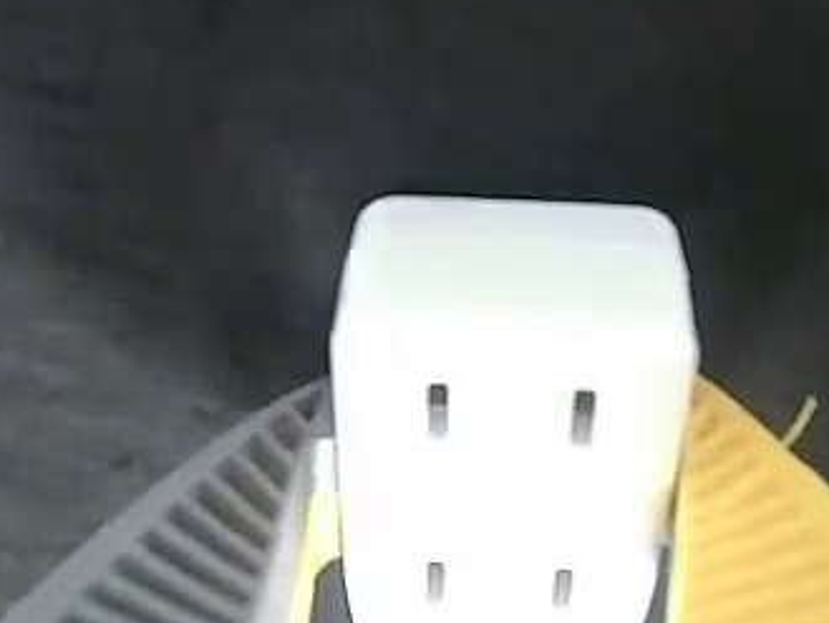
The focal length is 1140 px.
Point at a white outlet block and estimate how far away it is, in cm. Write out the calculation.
Position in the image: (510, 440)
Edge pixels: (337, 436), (681, 450)
Apparent size = sqrt((681 - 337)^2 + (450 - 436)^2) = 344 px
Actual size: about 3.2 cm
Distance from the camera = focal length * actual size / apparent size = 1140 * 3.2 / 344 = 10.6 cm
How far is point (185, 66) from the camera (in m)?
0.10
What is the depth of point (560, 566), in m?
0.12
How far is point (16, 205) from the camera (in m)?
0.11
